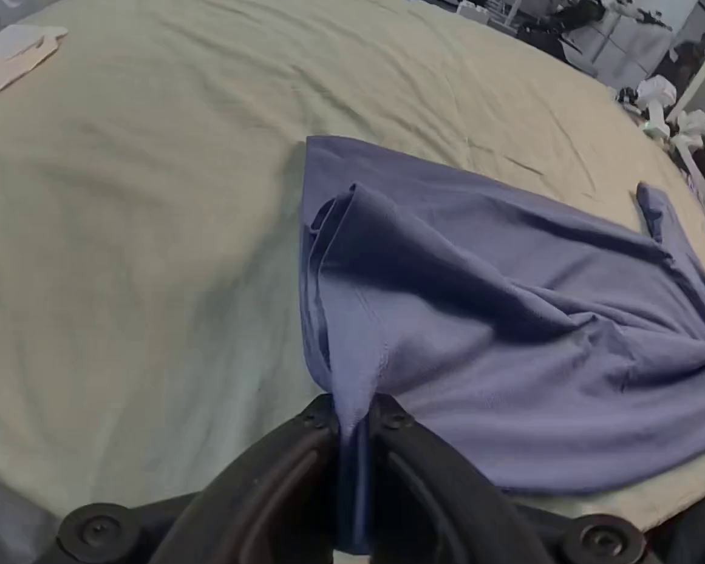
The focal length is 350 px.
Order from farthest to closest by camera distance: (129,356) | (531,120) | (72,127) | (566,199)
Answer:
(531,120)
(566,199)
(72,127)
(129,356)

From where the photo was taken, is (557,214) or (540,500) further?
(557,214)

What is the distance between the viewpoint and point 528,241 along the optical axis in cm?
26.5

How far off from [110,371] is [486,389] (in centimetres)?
20.8

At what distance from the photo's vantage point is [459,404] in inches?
7.11

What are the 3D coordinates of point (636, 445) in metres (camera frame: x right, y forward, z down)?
(0.214, 0.185, 0.131)

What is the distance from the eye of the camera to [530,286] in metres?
0.23

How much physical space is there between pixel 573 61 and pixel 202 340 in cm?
291.9

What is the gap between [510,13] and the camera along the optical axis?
2.71 m

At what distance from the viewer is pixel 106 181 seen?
8.03 inches

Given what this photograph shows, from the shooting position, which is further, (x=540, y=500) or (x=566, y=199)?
(x=566, y=199)

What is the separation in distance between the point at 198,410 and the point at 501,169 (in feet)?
1.10

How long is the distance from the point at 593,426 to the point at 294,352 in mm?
206

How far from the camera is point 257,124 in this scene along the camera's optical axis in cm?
26.7

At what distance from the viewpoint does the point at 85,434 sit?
0.428 feet

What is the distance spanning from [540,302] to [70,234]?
1.052ft

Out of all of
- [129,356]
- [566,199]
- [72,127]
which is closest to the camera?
[129,356]

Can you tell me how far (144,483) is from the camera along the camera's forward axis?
5.07 inches

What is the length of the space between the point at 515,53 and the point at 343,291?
0.82 meters

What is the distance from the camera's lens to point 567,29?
1788mm

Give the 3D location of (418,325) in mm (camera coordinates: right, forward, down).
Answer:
(36, 185, 24)

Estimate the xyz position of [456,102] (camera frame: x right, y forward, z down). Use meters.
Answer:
(0.130, 0.378, -0.223)

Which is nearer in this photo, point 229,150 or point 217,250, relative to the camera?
point 217,250
